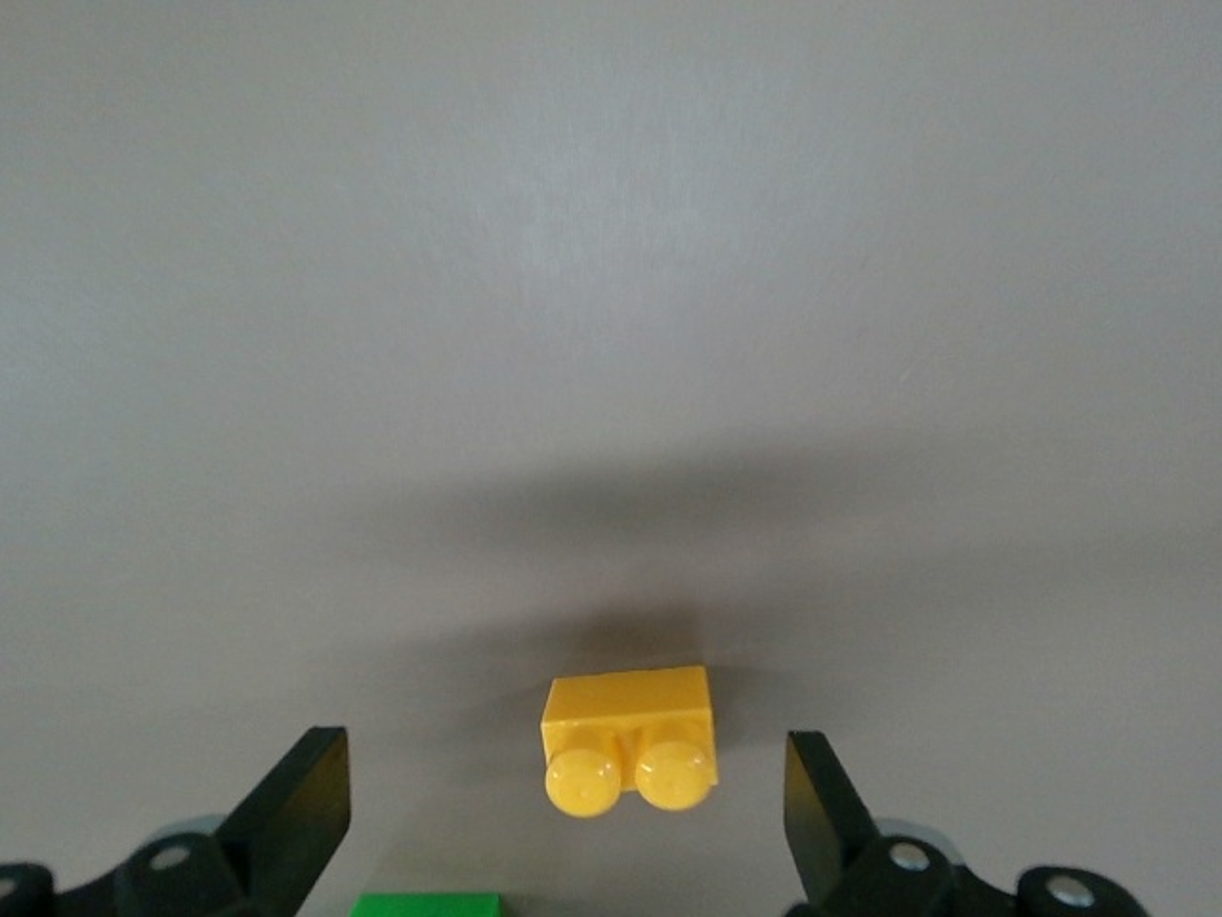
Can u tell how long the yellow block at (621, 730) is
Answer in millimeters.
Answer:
Roughly 62 millimeters at its longest.
